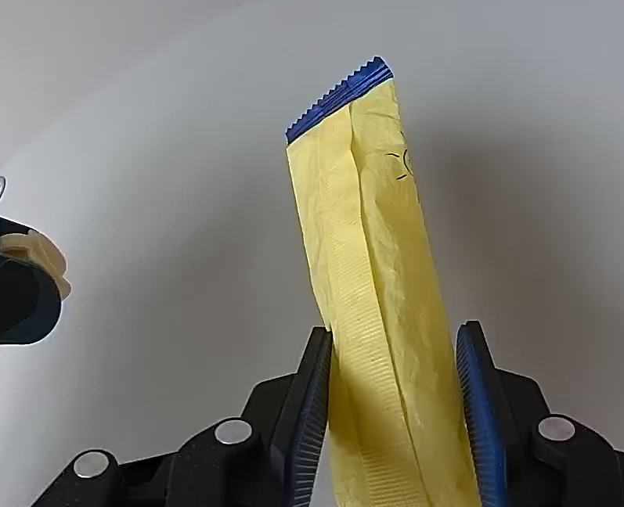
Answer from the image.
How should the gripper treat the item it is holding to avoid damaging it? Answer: Hold it with gentle pressure, since the thin wrapper could crumple or tear and its contents might be crushed.
Range to the spot at (590, 131)? Answer: roughly 0.224 m
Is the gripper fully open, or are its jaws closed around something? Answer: Closed around something
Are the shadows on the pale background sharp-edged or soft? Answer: The shadows are soft and blurred, without crisp edges.
